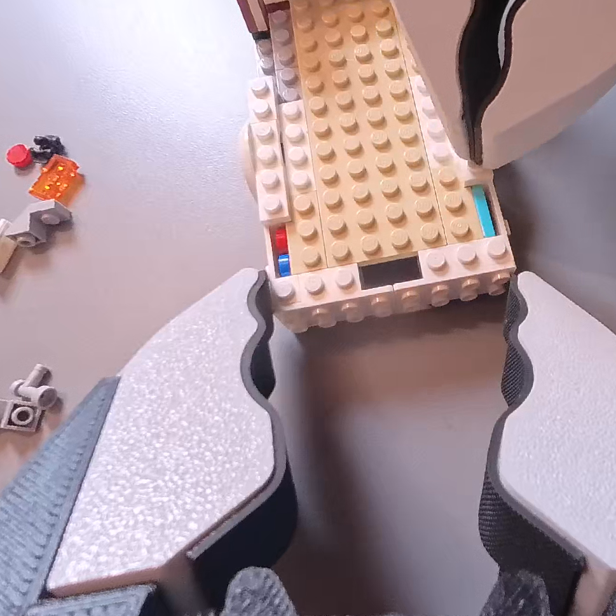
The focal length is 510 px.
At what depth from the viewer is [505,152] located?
4.66 inches

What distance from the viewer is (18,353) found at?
174mm

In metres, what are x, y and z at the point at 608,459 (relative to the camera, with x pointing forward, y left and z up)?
(0.069, -0.045, -0.022)

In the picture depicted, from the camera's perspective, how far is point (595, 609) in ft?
0.191

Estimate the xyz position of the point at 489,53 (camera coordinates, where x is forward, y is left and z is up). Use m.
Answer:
(0.110, -0.042, 0.058)

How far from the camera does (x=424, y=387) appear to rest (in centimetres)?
13.9

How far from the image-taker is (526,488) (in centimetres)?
6.7

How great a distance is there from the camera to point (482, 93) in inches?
4.42

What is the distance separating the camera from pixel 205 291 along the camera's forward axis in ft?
0.545

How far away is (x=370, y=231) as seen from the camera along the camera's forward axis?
138 millimetres

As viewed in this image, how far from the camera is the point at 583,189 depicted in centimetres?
14.6

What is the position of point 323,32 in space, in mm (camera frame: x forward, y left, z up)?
(163, -7, 87)
